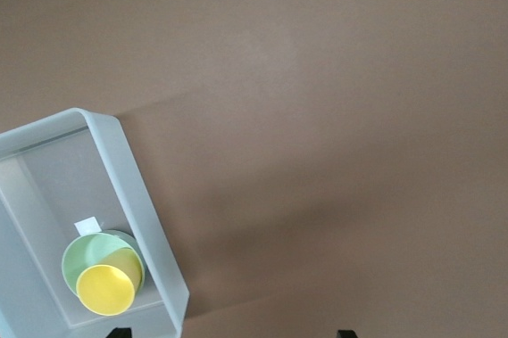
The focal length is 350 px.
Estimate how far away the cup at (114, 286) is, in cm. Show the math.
True span ≈ 7.4 cm
Endpoints: (98, 262), (128, 308)
Span in pixels = √((128 − 98)² + (308 − 262)²) = 55 px
Depth = focal length × true span / span in pixels = 350 × 7.4 / 55 = 47.1 cm
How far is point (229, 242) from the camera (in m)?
0.534
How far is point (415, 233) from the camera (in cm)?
52.3
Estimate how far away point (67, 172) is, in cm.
51.2
